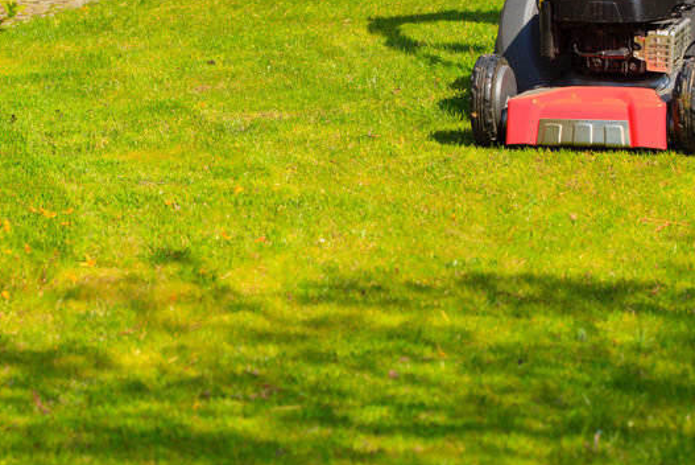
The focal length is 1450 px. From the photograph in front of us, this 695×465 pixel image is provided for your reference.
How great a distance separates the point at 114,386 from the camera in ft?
15.8

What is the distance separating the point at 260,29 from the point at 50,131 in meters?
2.68

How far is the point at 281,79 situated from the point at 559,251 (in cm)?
340

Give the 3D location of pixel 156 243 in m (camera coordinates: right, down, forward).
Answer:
(-0.81, 0.05, 6.08)

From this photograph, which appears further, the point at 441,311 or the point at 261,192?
the point at 261,192

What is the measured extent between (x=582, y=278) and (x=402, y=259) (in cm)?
73

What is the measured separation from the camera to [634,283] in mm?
5463

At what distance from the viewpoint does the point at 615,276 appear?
18.1ft

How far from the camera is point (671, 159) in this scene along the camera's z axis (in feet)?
22.4

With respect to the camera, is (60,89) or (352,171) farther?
(60,89)

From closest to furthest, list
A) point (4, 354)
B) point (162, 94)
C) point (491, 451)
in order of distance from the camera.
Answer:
1. point (491, 451)
2. point (4, 354)
3. point (162, 94)

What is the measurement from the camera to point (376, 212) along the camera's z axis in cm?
635

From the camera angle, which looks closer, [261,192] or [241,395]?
[241,395]

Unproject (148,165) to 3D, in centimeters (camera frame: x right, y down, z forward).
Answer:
(-99, -33, 719)

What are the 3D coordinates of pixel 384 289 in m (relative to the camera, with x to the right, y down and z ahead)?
(0.14, 0.22, 5.52)

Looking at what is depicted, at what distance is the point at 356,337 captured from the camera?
511 centimetres

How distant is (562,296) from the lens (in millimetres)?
5362

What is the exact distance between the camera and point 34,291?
5641mm

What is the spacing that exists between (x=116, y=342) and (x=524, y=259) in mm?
1653

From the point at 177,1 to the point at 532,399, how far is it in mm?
7497

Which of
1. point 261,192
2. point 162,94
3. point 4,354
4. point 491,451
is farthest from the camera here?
point 162,94

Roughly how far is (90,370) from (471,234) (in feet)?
6.01

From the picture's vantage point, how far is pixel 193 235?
6.15 m
